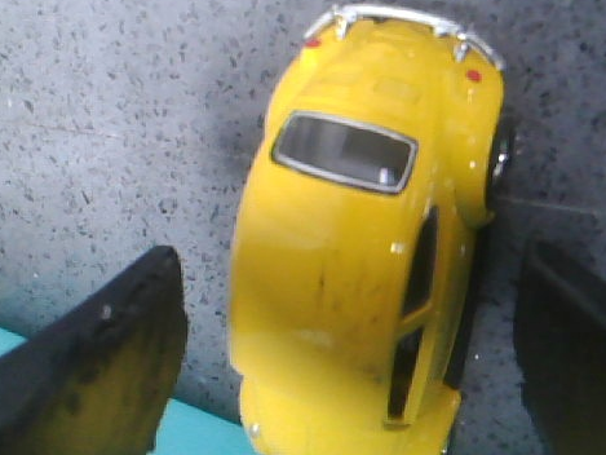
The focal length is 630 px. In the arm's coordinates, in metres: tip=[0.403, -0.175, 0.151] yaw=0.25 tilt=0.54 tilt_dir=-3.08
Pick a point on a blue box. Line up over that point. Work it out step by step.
Blue box: at (194, 445)
Where the gripper would land: (341, 322)
Gap right in the picture ≈ -0.049 m
Gap up in the picture ≈ -0.057 m
Picture right, in the arm's axes = (cos(yaw), sin(yaw)) = (cos(0.25), sin(0.25)) = (0.969, 0.247)
Picture up, in the arm's axes = (-sin(yaw), cos(yaw)) = (-0.247, 0.969)
Move = gap right · picture right + gap up · picture up = -0.049 · (0.969, 0.247) + (-0.057) · (-0.247, 0.969) = (-0.033, -0.067) m
New position = tip + move = (0.403, -0.175) + (-0.033, -0.067) = (0.370, -0.242) m
Length of the move = √((-0.033)² + (-0.067)²) = 0.075 m
Lined up already (within 0.02 m)? 0.075 ≥ 0.02, so no
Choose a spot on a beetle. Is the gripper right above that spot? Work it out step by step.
Beetle: at (343, 246)
Where the gripper would land: (341, 322)
Gap right in the picture ≈ 0.003 m
Gap up in the picture ≈ 0.018 m
Picture right, in the arm's axes = (cos(yaw), sin(yaw)) = (cos(0.25), sin(0.25)) = (0.969, 0.247)
Picture up, in the arm's axes = (-sin(yaw), cos(yaw)) = (-0.247, 0.969)
Move = gap right · picture right + gap up · picture up = 0.003 · (0.969, 0.247) + 0.018 · (-0.247, 0.969) = (-0.002, 0.018) m
New position = tip + move = (0.403, -0.175) + (-0.002, 0.018) = (0.401, -0.157) m
Length of the move = √((-0.002)² + 0.018²) = 0.018 m
Lined up (within 0.02 m)? 0.018 < 0.02, so yes
